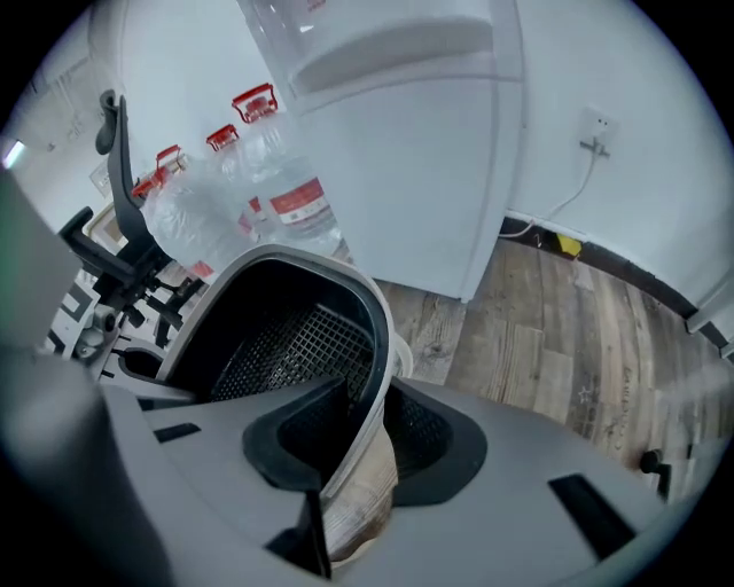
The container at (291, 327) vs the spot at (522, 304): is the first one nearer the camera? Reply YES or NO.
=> YES
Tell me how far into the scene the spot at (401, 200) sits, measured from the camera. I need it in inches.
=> 9.2 inches
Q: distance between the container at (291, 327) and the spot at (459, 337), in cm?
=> 34.3 centimetres
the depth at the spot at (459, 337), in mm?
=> 351 millimetres
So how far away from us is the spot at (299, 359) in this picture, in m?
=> 0.152 metres
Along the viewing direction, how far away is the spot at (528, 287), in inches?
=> 14.1 inches
